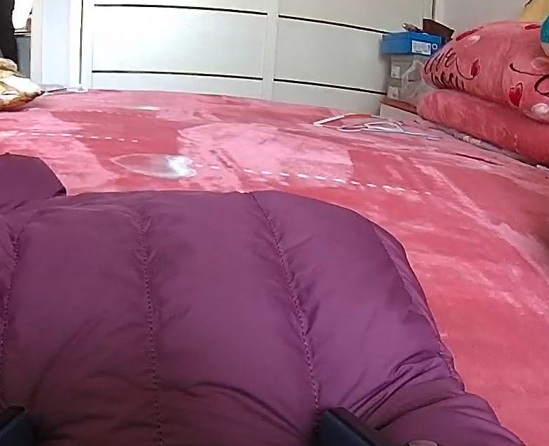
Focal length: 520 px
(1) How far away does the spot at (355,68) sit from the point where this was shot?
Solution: 2.1 meters
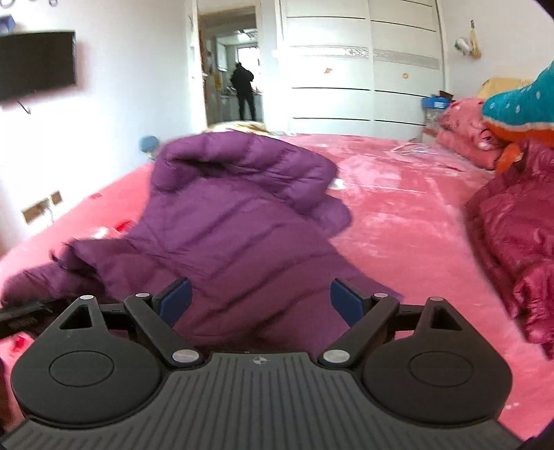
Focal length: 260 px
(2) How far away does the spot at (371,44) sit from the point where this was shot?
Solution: 1.5 meters
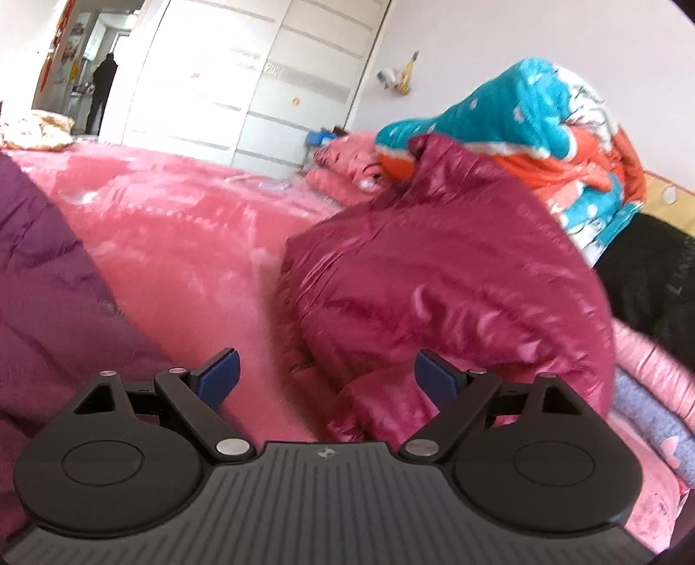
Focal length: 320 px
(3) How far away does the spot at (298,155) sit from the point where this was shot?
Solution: 2.1 meters
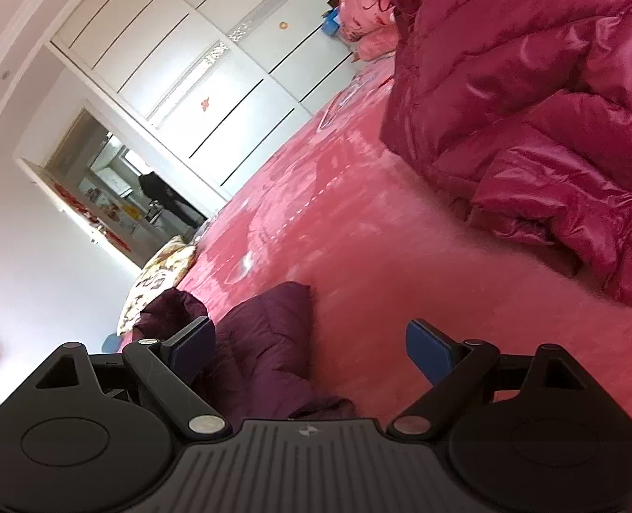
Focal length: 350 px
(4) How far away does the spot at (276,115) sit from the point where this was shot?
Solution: 2.1 meters
